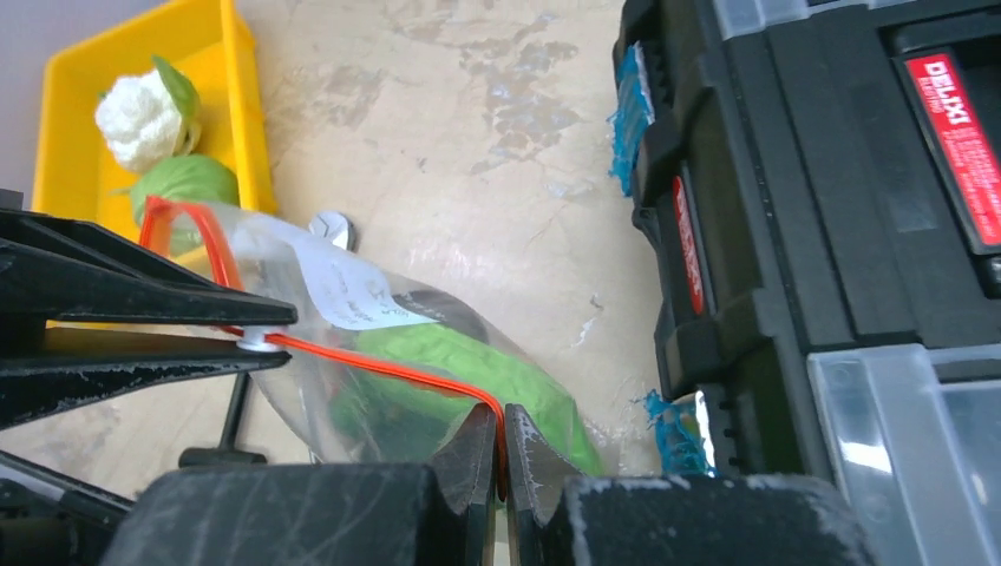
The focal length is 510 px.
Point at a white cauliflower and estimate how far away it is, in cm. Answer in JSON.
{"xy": [151, 132], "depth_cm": 51.7}
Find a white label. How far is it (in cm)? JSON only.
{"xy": [345, 282], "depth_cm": 20.8}
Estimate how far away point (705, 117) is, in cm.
23.8
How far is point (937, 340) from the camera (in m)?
0.171
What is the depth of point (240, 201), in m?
0.486
